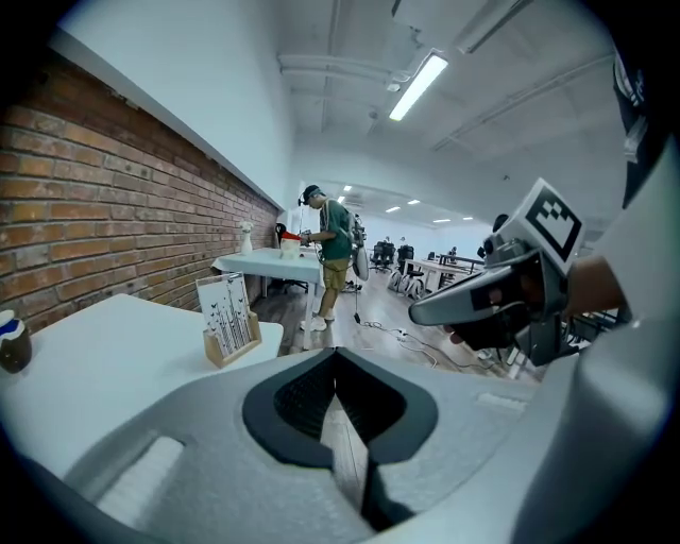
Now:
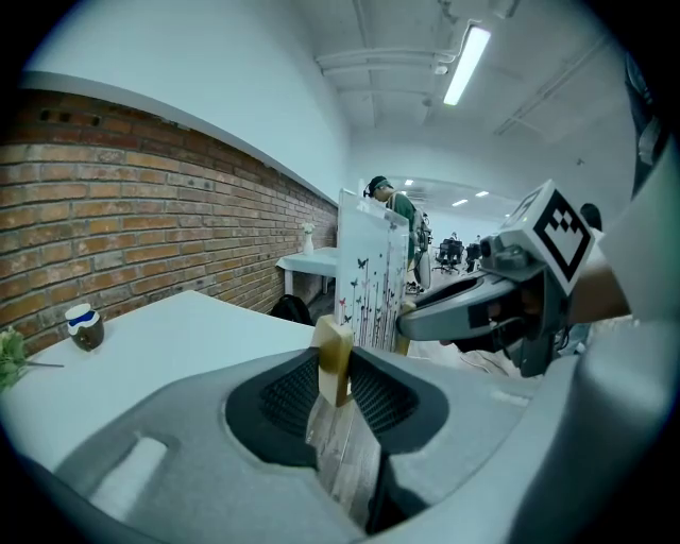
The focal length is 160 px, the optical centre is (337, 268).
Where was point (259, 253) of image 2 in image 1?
[194, 252]
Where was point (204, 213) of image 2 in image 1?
[138, 204]
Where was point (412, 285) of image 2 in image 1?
[350, 284]
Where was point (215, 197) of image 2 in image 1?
[151, 186]
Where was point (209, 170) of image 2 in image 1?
[149, 156]
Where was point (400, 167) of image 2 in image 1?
[340, 173]
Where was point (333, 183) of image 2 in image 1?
[275, 182]
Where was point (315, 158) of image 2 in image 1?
[258, 155]
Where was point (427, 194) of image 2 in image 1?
[363, 201]
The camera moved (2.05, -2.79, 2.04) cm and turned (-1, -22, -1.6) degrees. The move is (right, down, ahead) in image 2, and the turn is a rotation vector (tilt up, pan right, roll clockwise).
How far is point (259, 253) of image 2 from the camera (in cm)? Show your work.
In image 1: (194, 252)
Lens distortion: too large to triangulate
Estimated depth ≈ 105.1 cm
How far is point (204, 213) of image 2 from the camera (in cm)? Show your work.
In image 1: (138, 204)
Lens distortion: too large to triangulate
Estimated depth ≈ 61.3 cm
